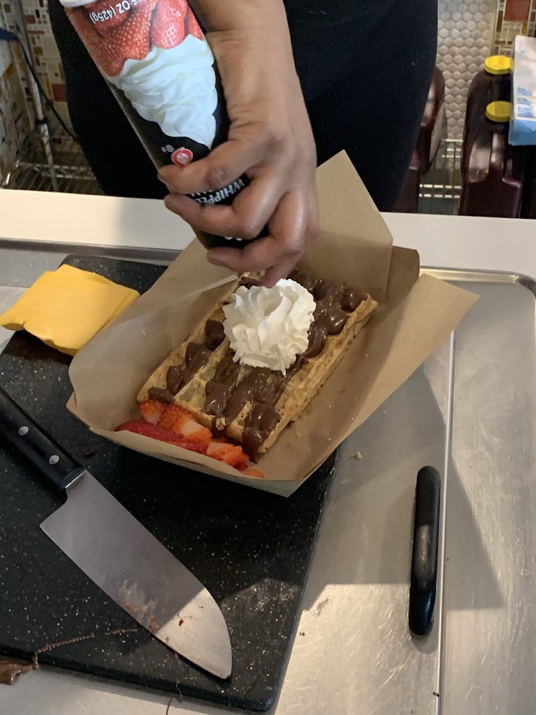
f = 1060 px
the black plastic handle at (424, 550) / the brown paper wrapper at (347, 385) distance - 0.136 m
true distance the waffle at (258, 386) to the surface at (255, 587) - 0.141 m
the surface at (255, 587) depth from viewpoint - 0.622 m
